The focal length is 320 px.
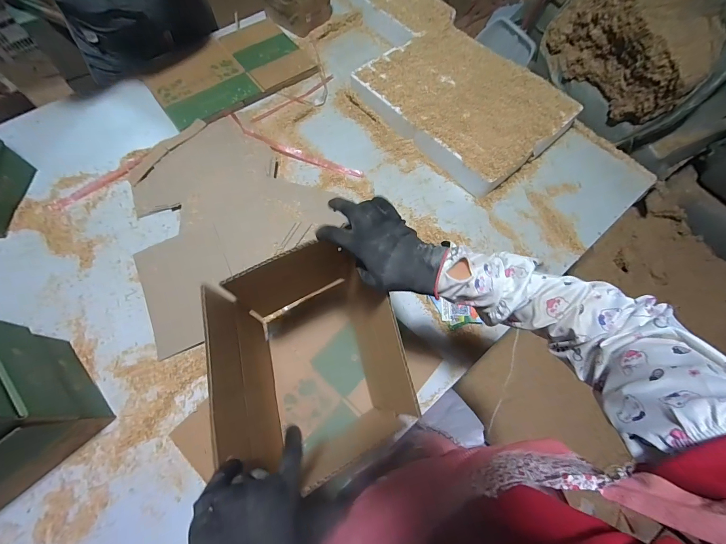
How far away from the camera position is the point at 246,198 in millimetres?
718

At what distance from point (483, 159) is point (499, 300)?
0.536 meters

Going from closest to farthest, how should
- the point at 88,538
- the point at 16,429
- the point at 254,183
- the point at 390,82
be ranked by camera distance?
the point at 16,429
the point at 88,538
the point at 254,183
the point at 390,82

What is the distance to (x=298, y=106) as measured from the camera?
35.09 inches

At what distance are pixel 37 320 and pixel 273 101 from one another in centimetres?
75.3

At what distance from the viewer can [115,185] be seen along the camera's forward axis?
0.768m

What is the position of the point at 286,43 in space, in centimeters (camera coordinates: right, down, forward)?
(-23.3, -69.9, 97.2)

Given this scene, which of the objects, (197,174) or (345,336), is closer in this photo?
(345,336)

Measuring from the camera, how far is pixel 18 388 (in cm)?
43.3

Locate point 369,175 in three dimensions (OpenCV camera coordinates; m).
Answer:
(0.017, -0.243, 0.802)

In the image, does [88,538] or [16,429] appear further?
[88,538]

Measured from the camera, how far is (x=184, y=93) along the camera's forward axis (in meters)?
0.882

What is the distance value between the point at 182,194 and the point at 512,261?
725mm

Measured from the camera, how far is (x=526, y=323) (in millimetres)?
326

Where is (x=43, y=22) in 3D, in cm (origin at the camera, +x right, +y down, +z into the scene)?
(-103.9, -81.3, 103.5)

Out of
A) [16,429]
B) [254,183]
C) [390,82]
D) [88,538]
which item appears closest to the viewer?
[16,429]

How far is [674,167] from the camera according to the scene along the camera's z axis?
1369mm

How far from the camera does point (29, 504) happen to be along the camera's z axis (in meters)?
0.524

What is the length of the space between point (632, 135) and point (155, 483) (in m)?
1.781

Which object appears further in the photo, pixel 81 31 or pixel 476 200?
pixel 81 31

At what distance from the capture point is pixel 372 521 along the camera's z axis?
0.292 m

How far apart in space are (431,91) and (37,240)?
1002 millimetres

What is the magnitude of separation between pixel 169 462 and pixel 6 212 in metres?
0.691
